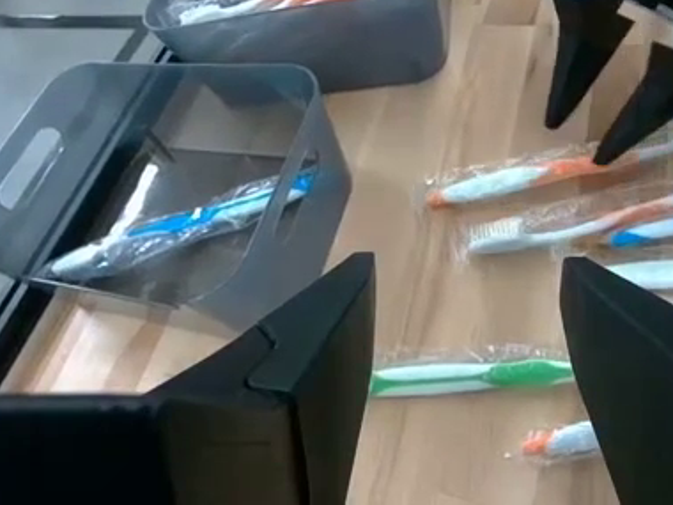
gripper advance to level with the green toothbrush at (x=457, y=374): 13.1 centimeters.
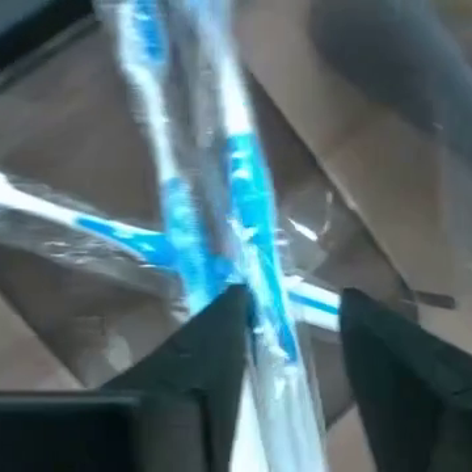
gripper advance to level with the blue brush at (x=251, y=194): 2.0 centimeters.
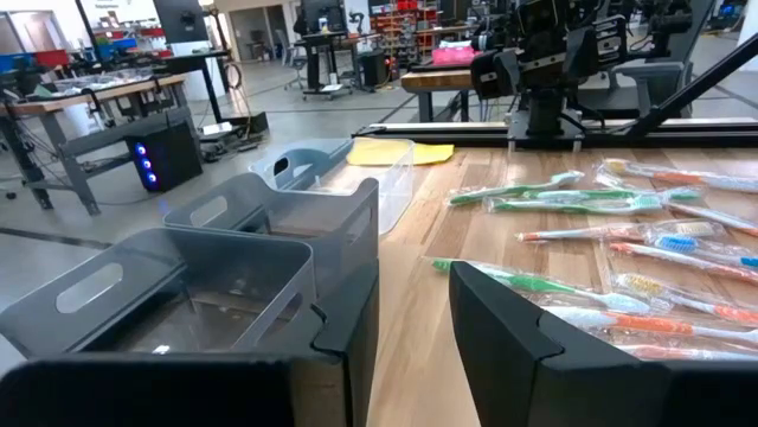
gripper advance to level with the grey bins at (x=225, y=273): 24.3 centimeters.
